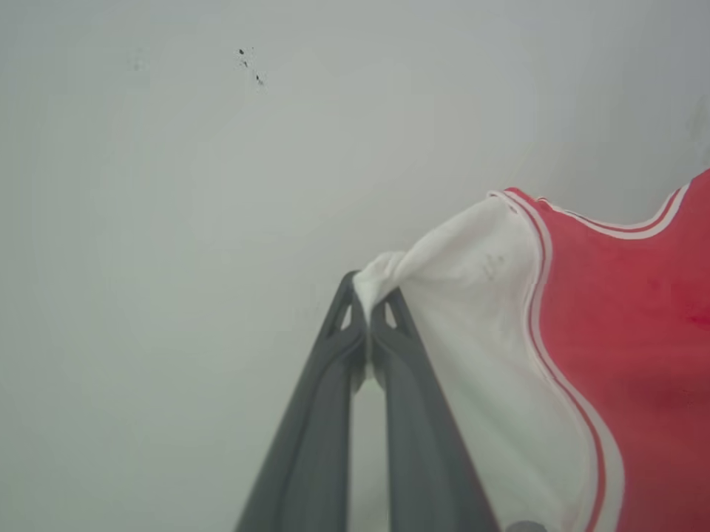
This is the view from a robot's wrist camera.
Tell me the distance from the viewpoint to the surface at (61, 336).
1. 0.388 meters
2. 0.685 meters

1

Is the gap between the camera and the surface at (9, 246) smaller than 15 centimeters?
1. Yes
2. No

2

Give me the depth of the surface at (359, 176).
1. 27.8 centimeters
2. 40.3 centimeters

2

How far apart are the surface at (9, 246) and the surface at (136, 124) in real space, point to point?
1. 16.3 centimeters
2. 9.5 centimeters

1

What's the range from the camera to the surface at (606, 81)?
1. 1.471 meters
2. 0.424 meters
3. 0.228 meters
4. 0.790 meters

2

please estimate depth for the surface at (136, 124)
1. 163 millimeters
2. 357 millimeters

2

